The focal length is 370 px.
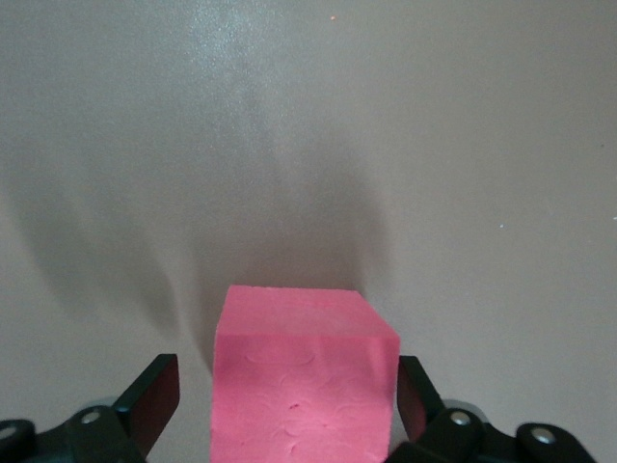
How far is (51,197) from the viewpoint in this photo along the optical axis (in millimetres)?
162

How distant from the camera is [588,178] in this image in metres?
0.19

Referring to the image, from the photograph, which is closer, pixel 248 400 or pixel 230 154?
pixel 248 400

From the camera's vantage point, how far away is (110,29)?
0.16 metres

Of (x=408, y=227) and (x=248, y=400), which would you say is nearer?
(x=248, y=400)

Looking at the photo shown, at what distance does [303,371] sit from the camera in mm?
121

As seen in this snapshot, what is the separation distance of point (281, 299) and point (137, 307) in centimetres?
6.9

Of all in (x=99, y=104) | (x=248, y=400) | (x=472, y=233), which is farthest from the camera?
(x=472, y=233)

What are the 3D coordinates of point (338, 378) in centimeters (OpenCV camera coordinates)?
(0.9, 4.7, 12.3)

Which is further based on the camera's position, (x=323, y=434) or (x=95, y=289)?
(x=95, y=289)

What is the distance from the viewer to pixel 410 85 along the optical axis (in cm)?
17.5

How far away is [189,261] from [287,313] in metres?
0.06

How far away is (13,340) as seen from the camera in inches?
6.61

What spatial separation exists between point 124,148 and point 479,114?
6.53 inches

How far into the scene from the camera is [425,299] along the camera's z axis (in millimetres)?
189

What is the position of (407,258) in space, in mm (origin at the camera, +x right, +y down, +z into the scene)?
(47, 12, 185)

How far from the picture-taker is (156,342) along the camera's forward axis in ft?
0.58

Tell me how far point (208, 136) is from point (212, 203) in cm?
3.0

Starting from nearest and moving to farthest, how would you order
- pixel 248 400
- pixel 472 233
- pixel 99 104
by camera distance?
1. pixel 248 400
2. pixel 99 104
3. pixel 472 233

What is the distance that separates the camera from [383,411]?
126 millimetres

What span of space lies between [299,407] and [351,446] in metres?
0.02

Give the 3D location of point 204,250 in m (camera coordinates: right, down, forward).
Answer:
(-0.049, 0.007, 0.173)

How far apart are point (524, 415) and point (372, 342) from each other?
5.57 inches
